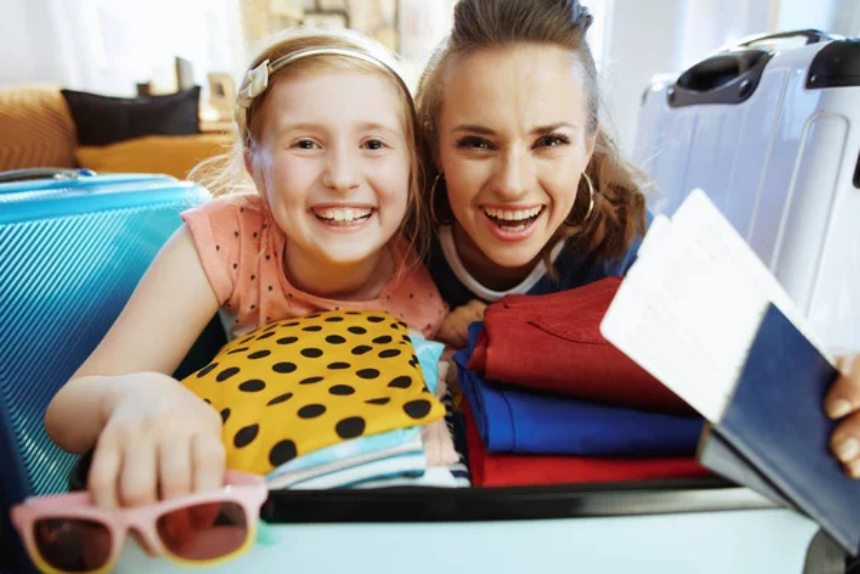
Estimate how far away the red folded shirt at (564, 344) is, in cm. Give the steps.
Endpoints: (466, 365), (684, 401)
Physical size ≈ 18.2 cm
Size in pixels = sqrt((684 - 466)^2 + (401 - 365)^2) = 221 px
Focal length ≈ 530 px
Distance = focal length * physical size / size in pixels = 530 * 18.2 / 221 = 43.6 cm
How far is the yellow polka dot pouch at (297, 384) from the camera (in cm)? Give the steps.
Endpoints: (189, 390), (404, 324)
Physical size ≈ 17.5 cm
Size in pixels = sqrt((404 - 189)^2 + (390 - 324)^2) = 225 px
Distance = focal length * physical size / size in pixels = 530 * 17.5 / 225 = 41.2 cm
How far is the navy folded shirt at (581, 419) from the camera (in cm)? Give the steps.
Endpoints: (455, 355), (691, 455)
Physical size ≈ 19.0 cm
Size in pixels = sqrt((691 - 455)^2 + (455 - 355)^2) = 256 px
Distance = focal length * physical size / size in pixels = 530 * 19.0 / 256 = 39.3 cm
